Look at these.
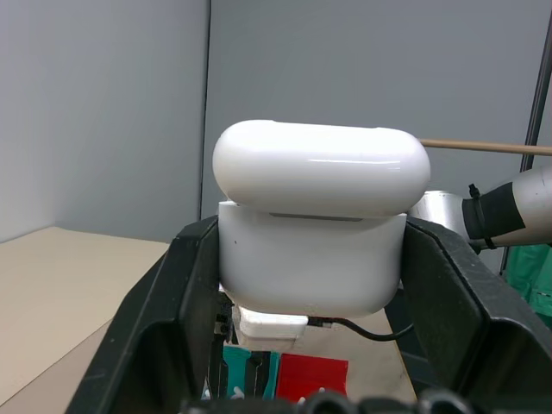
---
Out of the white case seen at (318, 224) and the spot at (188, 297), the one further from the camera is the white case seen at (318, 224).
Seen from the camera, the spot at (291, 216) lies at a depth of 8.5cm.
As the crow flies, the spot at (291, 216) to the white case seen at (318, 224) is 0.7cm.
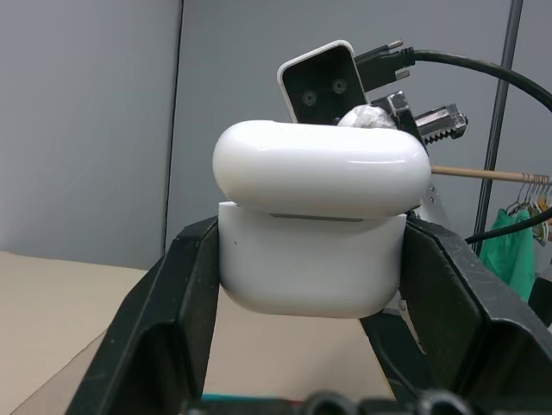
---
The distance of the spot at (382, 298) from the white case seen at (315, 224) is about 2.6cm.
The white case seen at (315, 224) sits 8.7cm from the camera.
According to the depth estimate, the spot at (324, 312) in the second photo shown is 9.1cm from the camera.
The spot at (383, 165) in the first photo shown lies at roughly 7.5cm from the camera.
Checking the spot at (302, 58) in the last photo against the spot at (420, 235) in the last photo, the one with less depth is the spot at (420, 235) in the last photo.
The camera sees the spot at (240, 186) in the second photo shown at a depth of 7.6cm.
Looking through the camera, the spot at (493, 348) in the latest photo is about 6.1cm away.
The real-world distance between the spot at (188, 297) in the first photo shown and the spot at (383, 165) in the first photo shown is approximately 4.9cm.
